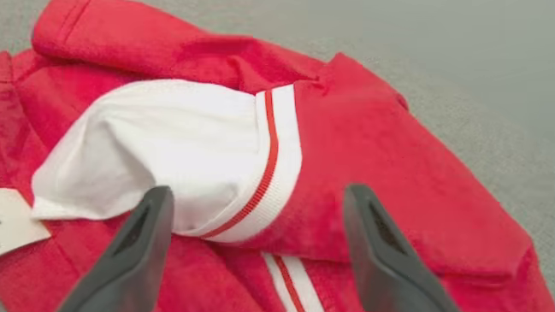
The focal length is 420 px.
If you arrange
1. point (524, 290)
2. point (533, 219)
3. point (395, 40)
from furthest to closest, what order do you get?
point (395, 40) > point (533, 219) > point (524, 290)

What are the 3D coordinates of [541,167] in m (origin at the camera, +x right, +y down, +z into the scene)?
(0.171, 0.008, 0.283)

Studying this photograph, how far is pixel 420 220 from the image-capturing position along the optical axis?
0.576 feet

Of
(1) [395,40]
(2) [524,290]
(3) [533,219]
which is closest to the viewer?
(2) [524,290]

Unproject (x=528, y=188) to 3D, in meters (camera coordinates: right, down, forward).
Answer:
(0.150, 0.019, 0.260)

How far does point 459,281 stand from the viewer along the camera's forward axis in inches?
6.81

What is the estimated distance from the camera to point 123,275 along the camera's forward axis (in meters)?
0.08

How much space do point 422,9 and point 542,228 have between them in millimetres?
457

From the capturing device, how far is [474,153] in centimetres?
27.7

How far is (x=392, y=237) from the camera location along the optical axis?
90 mm

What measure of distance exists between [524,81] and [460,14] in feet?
0.40

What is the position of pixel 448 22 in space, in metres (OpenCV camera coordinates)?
(0.234, -0.184, 0.595)

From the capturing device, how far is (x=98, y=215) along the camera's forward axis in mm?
160

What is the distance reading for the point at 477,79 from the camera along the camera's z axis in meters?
0.60

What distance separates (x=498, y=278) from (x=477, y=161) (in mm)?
116

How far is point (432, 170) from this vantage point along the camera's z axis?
0.19 meters

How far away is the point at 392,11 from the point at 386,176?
1.719 feet

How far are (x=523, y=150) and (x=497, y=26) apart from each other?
1.084ft

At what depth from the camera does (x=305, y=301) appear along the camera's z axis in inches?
6.28

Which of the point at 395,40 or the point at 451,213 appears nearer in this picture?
the point at 451,213

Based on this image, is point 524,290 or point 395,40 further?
point 395,40

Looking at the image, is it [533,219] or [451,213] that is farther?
[533,219]
